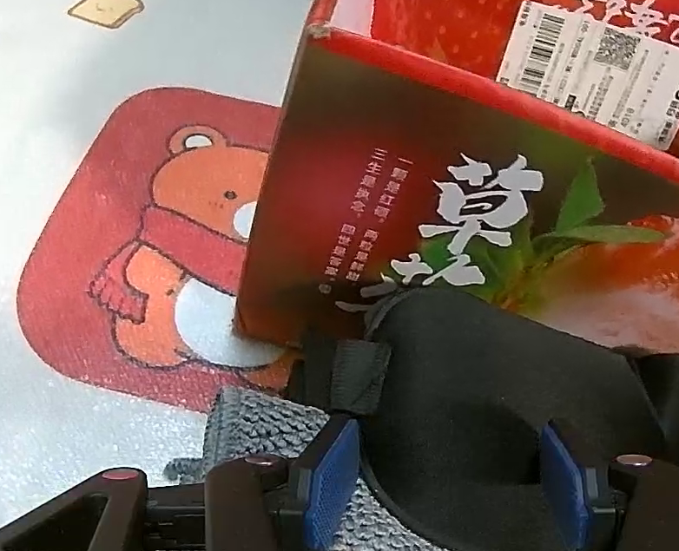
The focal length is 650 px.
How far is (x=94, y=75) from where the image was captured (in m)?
0.317

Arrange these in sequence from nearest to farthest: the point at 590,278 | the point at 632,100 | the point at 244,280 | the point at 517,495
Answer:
the point at 517,495 < the point at 590,278 < the point at 244,280 < the point at 632,100

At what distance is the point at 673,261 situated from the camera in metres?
0.185

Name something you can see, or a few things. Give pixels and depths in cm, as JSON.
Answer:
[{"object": "black padded eye mask", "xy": [458, 378], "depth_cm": 16.6}, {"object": "red strawberry box", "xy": [597, 231], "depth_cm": 18.1}]

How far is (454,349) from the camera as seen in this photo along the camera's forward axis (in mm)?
171

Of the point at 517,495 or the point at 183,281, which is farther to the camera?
the point at 183,281

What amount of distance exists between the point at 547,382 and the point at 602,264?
48mm

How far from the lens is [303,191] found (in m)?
0.187

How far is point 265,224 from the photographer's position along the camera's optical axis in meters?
0.199

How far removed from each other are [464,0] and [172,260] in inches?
8.90

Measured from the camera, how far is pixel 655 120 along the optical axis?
0.382 meters

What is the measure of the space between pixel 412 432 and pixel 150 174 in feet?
0.604

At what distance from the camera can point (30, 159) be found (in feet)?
0.881

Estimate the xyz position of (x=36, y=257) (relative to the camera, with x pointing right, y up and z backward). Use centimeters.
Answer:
(-12.1, 0.7, -23.9)

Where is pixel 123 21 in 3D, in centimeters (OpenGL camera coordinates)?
(-13.4, 15.0, -35.6)

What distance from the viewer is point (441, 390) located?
0.536 ft

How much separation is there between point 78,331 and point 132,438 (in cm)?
4.6

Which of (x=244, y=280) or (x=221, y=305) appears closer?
(x=244, y=280)
